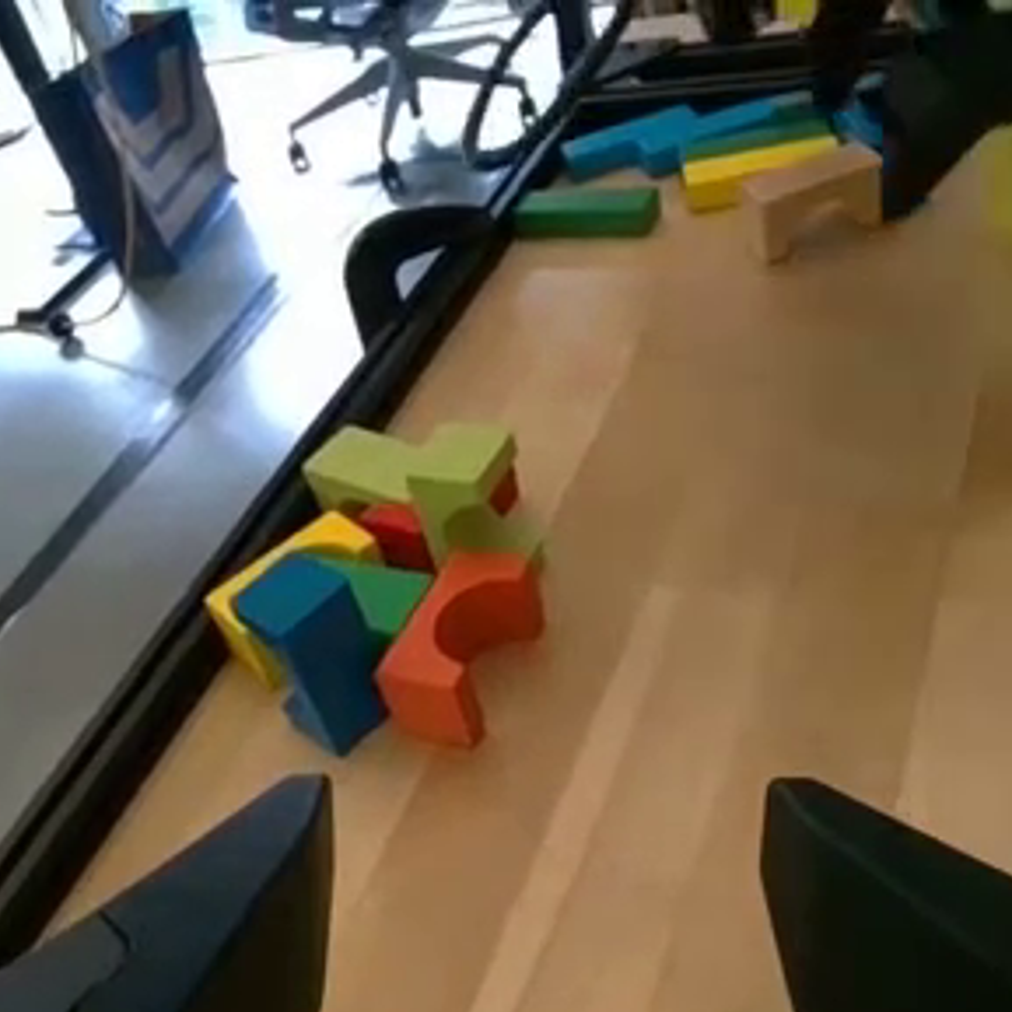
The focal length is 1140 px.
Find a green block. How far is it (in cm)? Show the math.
Location: (565, 211)
Edge pixels: (516, 211), (656, 211)
Size in the image = 656 - 516 = 140 px
True size ~ 7.5 cm
Distance = focal length * true size / size in the image = 1140 * 7.5 / 140 = 61.1 cm
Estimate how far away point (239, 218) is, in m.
2.985
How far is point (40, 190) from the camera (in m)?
3.449
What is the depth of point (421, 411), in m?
0.517
